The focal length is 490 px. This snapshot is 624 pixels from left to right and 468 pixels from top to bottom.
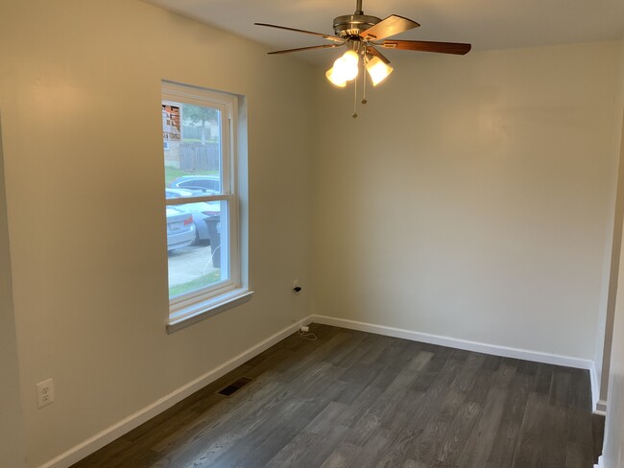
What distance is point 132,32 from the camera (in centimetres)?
265

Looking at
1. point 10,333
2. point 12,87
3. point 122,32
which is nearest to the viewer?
point 10,333

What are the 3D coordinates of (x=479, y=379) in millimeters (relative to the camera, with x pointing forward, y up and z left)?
(3553, -1049, -1208)

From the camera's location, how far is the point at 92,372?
2.58 metres

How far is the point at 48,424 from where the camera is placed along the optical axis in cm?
237

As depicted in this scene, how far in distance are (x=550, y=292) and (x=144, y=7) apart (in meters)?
3.40

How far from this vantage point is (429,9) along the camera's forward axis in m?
2.73

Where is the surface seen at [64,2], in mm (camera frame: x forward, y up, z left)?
(2295, 1080, 1152)

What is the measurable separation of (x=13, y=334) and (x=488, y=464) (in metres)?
2.35

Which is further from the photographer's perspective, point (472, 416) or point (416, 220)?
point (416, 220)

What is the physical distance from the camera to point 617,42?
336 centimetres

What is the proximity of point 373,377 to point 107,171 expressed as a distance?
2282 mm

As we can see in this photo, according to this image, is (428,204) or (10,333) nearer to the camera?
(10,333)

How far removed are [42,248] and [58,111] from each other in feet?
2.11

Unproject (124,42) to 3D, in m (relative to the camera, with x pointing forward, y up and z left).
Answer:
(2.61, 1.01, 0.99)

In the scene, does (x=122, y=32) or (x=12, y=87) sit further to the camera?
(x=122, y=32)

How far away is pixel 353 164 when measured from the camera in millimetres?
4383

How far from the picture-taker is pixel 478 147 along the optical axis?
3.87 metres

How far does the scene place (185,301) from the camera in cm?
330

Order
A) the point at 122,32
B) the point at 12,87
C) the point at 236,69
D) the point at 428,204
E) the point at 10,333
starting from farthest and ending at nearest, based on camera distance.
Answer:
the point at 428,204
the point at 236,69
the point at 122,32
the point at 12,87
the point at 10,333

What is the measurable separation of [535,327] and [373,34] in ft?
9.18

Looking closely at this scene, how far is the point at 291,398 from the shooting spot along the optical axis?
324 centimetres

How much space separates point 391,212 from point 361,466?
7.42 ft
